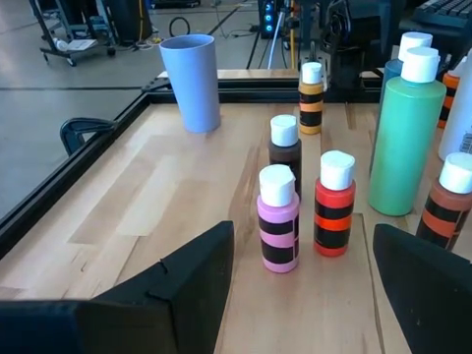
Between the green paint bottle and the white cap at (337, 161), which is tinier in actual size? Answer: The white cap
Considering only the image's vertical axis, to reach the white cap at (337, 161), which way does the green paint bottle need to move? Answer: Down
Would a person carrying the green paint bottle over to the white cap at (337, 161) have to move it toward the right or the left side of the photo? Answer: Left
